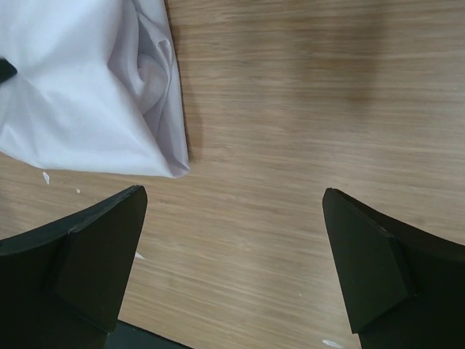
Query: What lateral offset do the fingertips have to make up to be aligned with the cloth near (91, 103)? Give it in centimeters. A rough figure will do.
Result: 10 cm to the left
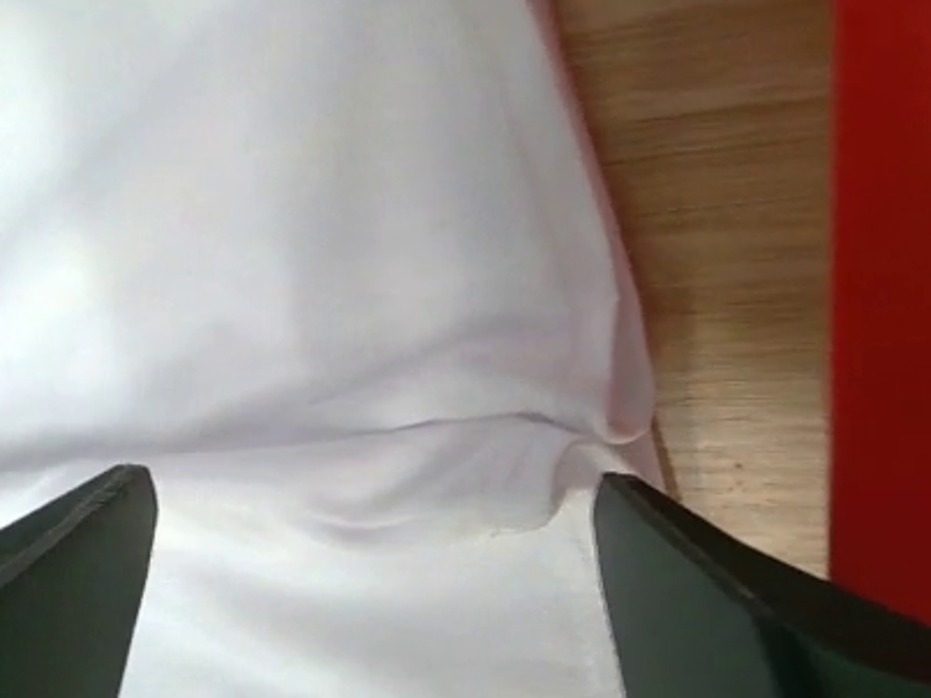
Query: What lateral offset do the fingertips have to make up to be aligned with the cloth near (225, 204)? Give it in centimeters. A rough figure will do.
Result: 3 cm to the left
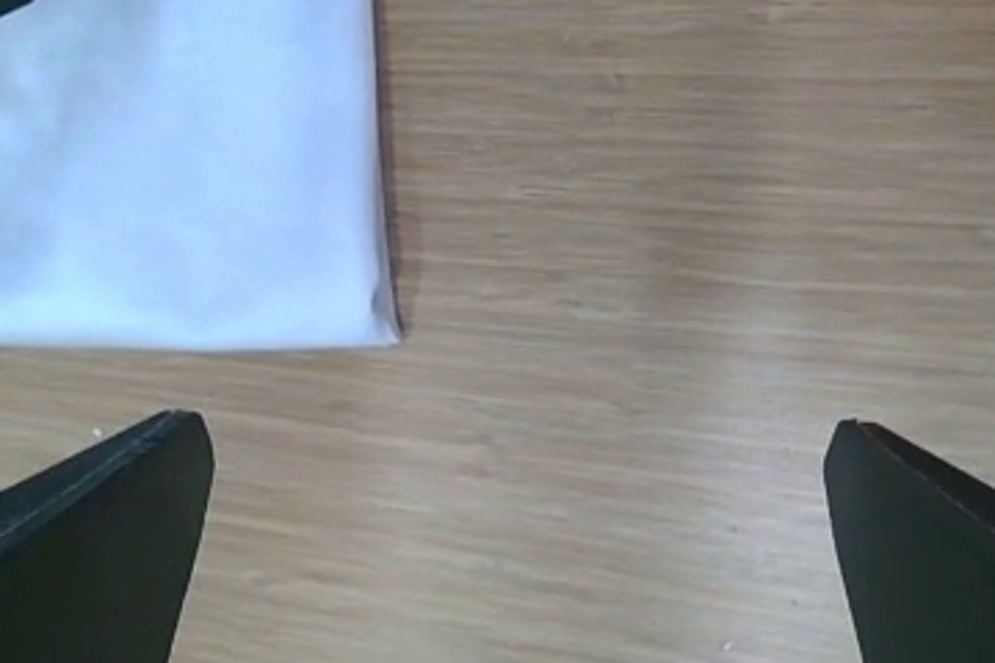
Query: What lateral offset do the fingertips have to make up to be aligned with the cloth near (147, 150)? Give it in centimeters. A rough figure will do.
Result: 14 cm to the left
